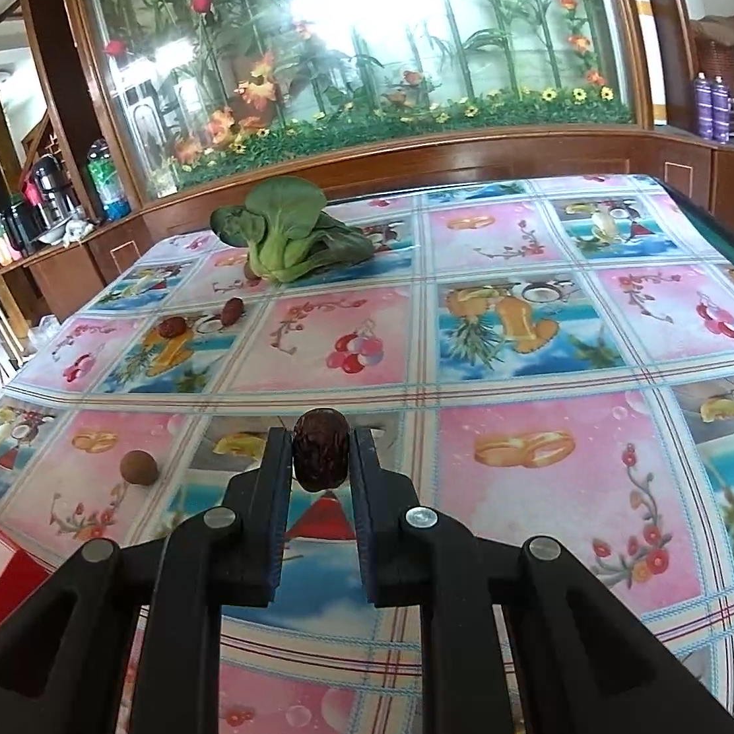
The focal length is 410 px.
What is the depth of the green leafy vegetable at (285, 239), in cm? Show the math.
True size: about 9.7 cm
Edges: (253, 271), (325, 201)
Apparent size = sqrt((325 - 253)^2 + (271 - 201)^2) = 100 px
Distance = focal length * true size / apparent size = 410 * 9.7 / 100 = 39.8 cm
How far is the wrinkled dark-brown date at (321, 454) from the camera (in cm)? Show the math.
True size: about 2.6 cm
Edges: (321, 408), (321, 490)
Apparent size = 490 - 408 = 82 px
Distance = focal length * true size / apparent size = 410 * 2.6 / 82 = 13.0 cm
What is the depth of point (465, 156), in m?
1.025
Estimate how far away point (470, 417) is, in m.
0.203
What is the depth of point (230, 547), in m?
0.072
